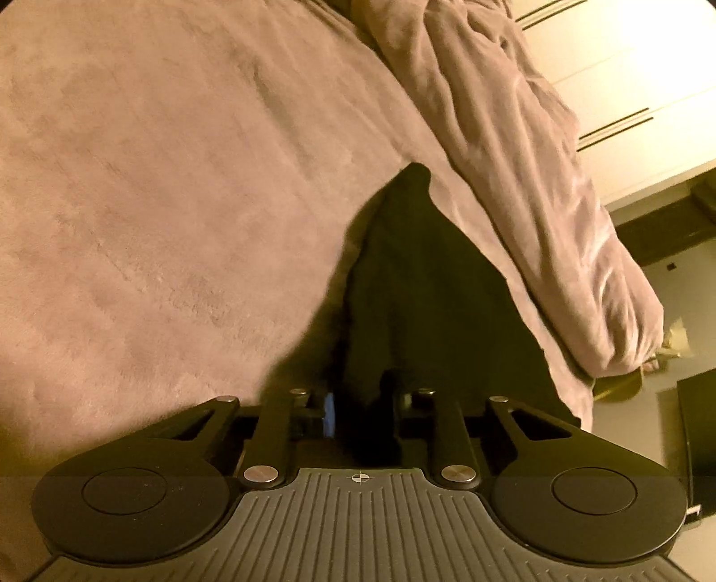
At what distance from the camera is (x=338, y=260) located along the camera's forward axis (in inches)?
7.89

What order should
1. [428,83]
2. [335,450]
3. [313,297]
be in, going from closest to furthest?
[335,450] < [313,297] < [428,83]

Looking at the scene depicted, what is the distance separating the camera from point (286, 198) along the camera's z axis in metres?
0.19

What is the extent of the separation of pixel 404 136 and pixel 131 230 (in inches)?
11.84

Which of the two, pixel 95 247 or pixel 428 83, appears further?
pixel 428 83

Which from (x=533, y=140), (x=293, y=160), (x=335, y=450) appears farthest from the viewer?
(x=533, y=140)

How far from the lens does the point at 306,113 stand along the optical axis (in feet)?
0.74

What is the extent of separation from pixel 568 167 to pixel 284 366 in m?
0.57

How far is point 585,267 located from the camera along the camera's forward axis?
1.654 ft

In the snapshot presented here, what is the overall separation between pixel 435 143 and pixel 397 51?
0.15 m

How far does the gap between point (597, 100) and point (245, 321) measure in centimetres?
222.0

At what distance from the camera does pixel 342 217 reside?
0.22 m

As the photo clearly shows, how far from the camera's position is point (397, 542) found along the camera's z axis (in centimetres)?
4.4

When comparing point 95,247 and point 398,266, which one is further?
point 398,266

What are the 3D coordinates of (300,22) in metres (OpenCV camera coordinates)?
(-0.065, -0.308, 0.279)

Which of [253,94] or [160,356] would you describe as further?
[253,94]

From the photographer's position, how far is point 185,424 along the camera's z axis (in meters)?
0.08

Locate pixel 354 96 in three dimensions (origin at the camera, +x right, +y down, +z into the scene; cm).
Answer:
(-0.4, -19.9, 29.2)

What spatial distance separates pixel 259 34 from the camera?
218 mm

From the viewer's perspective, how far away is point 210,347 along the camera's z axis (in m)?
0.13

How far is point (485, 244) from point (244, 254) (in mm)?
328

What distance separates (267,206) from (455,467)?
159 mm

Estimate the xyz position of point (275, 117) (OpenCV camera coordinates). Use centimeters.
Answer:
(-5.7, -12.3, 20.2)
